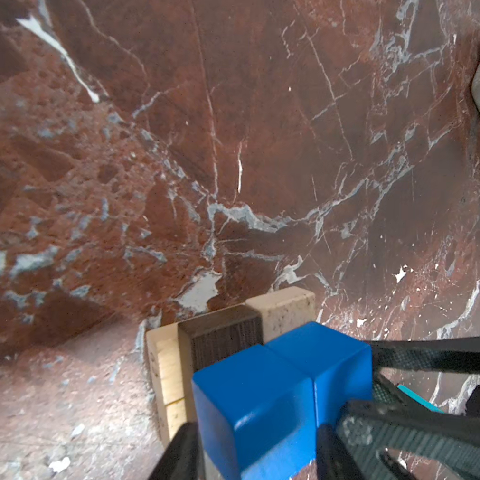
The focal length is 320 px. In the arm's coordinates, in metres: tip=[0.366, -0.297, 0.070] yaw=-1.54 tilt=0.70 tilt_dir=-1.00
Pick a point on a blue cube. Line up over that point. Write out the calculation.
Blue cube: pixel (252, 393)
Where the gripper would land: (259, 446)
Error right in the image ~ 0.001 m
Error up in the image ~ 0.012 m
Image right, in the arm's axes = (cos(yaw), sin(yaw)) = (cos(-1.54), sin(-1.54)) = (0.031, -1.000)
Image up, in the arm's axes = (-sin(yaw), cos(yaw)) = (1.000, 0.031)
Move = error right * image right + error up * image up = 0.001 * (0.031, -1.000) + 0.012 * (1.000, 0.031) = (0.012, -0.001) m
Goal = tip + move = (0.366, -0.297) + (0.012, -0.001) = (0.378, -0.298) m
Distance to move = sqrt(0.012**2 + (-0.001)**2) = 0.012 m
Already lined up (within 0.02 m)? 0.012 < 0.02, so yes
